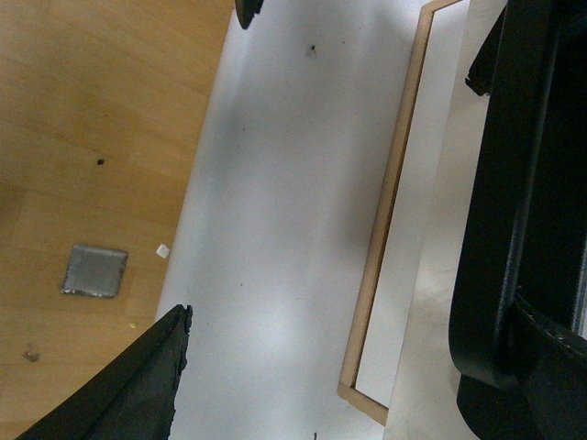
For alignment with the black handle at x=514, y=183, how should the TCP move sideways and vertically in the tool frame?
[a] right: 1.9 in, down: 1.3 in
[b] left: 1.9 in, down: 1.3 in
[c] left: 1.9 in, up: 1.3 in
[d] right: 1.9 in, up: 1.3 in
d
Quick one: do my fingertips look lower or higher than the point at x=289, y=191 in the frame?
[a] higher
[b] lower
b
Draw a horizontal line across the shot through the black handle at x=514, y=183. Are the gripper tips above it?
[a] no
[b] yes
a
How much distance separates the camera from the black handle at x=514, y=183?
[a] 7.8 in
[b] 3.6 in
b
